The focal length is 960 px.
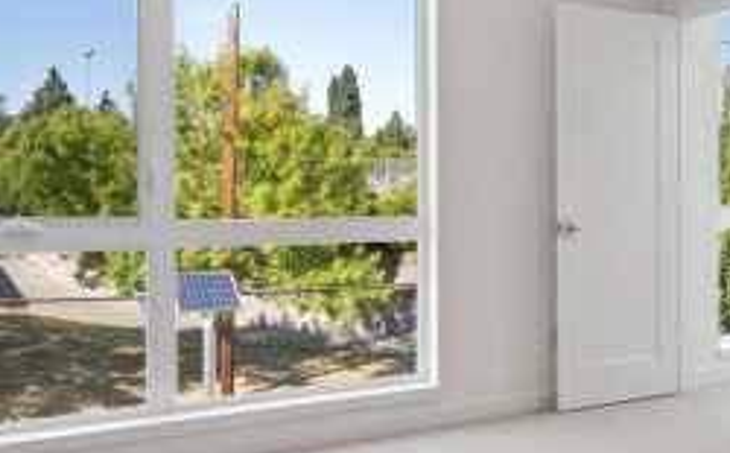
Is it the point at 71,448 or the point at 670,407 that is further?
the point at 670,407

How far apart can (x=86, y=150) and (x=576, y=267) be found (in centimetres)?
233

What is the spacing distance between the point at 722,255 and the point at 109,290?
3841 mm

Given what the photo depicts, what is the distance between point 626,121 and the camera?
4.93 m

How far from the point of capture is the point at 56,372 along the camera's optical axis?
4.12 metres

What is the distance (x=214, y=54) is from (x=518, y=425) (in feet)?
7.14

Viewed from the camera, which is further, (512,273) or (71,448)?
(512,273)

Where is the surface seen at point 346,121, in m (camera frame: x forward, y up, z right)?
(4.54, 0.49, -0.07)

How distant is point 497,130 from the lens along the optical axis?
15.5 feet

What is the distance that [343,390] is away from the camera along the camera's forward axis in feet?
15.0

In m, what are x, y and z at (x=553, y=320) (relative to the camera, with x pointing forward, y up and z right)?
(4.87, -0.48, 0.97)

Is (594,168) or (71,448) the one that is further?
(594,168)

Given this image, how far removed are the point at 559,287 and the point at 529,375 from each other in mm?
467

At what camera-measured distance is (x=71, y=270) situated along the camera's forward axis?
162 inches

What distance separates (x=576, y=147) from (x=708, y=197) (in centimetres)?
95

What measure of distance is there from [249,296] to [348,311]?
18.7 inches

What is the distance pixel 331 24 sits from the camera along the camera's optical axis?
451 centimetres

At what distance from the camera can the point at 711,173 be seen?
5.20m

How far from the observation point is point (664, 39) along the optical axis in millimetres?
4987

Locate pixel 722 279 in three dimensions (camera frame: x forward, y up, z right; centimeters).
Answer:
(601, -35, 233)

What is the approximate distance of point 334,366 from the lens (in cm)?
457
